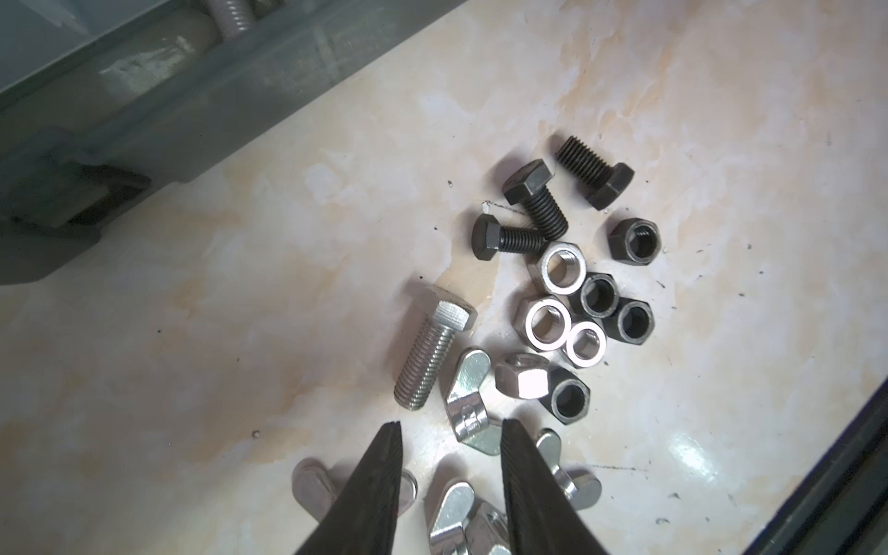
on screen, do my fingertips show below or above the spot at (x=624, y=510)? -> Above
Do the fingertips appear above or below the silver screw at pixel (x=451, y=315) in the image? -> Below
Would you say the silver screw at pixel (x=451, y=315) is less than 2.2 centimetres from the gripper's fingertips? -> No
